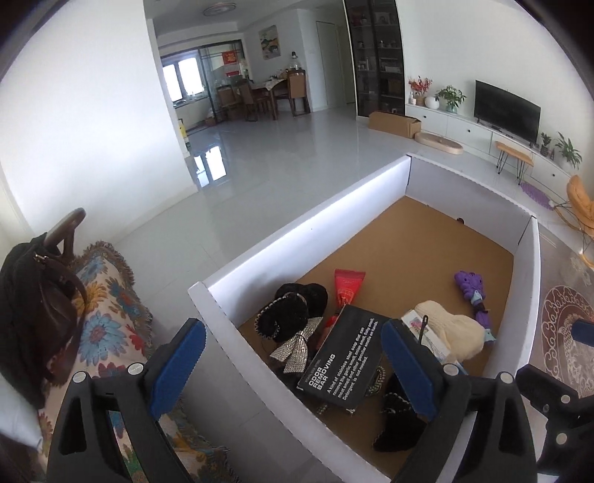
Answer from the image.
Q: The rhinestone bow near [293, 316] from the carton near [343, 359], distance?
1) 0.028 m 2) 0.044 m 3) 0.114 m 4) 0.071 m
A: 4)
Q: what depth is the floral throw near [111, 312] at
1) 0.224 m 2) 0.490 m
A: 2)
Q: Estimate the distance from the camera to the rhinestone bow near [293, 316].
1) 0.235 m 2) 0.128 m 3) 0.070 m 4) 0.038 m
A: 1)
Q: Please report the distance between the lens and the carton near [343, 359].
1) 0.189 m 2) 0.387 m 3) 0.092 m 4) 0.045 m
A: 1)
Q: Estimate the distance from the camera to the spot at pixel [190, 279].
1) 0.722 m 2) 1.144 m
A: 2)
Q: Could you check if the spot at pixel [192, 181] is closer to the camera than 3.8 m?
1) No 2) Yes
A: 2)
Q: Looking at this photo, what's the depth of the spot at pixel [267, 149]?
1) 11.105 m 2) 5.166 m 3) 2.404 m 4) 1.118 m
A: 3)
